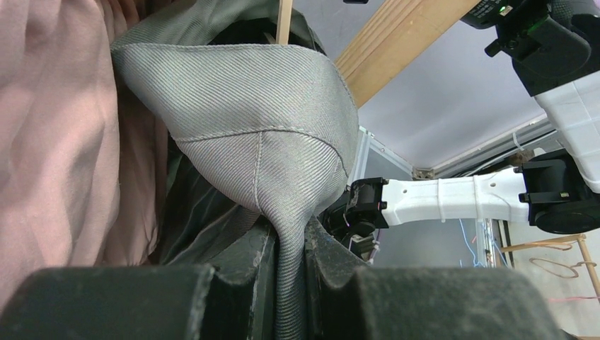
What's the camera's distance to the grey skirt at pixel x=262, y=135, in centimeters? Tell me briefly. Approximately 10.8 cm.
I want the depth gap: how far behind the spot at x=64, y=233 is the spot at x=444, y=39, in centimeters? Answer in a sentence. The spot at x=444, y=39 sits 45.0 cm further back.
Let me know how far beyond the spot at x=193, y=322 the spot at x=327, y=14 sits along the viewing direction. In centimeters, please. Tell me briefly. Just about 53.9 cm.
From this vantage point, how far off is the spot at x=61, y=167, in centimeters? Answer in a sentence. I'd say 11.0 cm.
